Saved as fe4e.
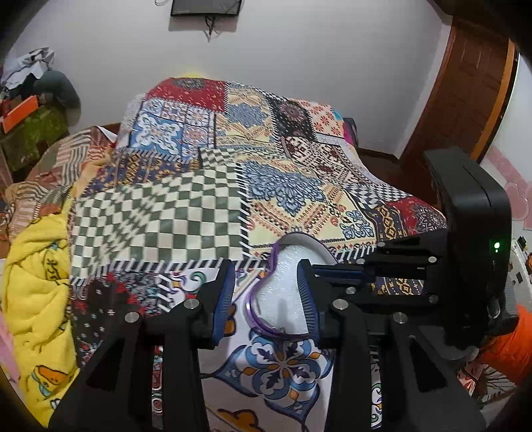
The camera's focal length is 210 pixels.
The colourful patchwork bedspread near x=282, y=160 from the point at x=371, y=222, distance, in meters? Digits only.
0.211
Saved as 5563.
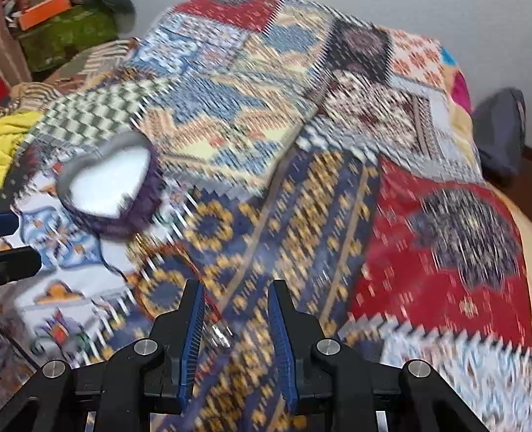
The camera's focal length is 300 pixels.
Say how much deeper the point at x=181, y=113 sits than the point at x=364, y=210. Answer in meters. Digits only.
0.061
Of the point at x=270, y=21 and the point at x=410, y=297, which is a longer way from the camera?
point at x=270, y=21
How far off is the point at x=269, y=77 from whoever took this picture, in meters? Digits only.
0.523
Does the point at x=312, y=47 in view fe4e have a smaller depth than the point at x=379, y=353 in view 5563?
no
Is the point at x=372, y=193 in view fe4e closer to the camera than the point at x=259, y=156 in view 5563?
no
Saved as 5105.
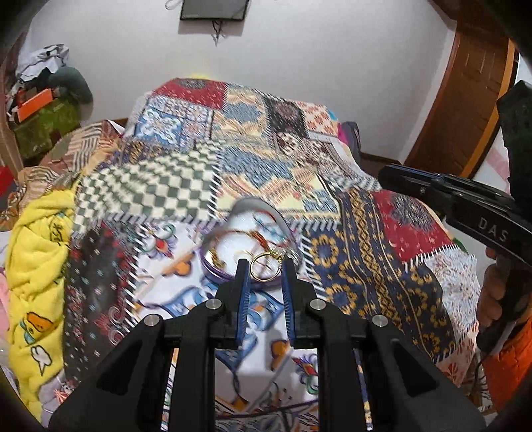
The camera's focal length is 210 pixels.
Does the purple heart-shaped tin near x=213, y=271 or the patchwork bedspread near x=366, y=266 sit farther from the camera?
patchwork bedspread
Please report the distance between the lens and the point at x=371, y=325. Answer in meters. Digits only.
0.062
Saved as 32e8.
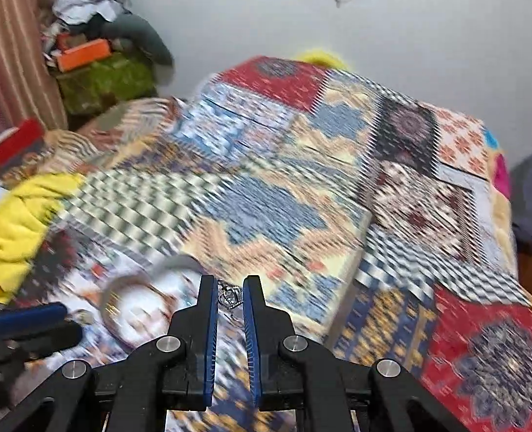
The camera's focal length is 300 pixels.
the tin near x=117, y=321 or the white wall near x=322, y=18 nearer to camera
tin
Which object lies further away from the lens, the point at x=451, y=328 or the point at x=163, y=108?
point at x=163, y=108
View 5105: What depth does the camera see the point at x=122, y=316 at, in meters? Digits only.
0.146
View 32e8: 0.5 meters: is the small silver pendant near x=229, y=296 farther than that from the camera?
no
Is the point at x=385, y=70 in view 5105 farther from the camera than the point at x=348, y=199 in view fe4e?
yes
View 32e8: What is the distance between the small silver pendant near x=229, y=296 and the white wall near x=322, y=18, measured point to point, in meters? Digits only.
1.347
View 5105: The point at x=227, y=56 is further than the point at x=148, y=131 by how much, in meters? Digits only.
0.627
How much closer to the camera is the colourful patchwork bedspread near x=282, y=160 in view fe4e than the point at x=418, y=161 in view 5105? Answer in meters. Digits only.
1.258
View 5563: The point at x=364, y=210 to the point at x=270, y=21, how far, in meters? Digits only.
0.589
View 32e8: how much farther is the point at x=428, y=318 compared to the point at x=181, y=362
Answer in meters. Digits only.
0.157
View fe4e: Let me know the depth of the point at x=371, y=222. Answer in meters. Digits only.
0.262
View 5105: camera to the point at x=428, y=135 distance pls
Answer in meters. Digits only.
1.459
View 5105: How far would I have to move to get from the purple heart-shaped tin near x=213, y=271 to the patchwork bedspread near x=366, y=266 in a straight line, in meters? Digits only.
0.206
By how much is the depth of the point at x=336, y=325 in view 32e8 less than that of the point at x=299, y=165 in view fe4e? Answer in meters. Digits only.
0.164
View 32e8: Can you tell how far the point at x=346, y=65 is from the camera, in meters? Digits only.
1.259
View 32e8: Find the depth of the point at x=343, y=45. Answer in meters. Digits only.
1.197
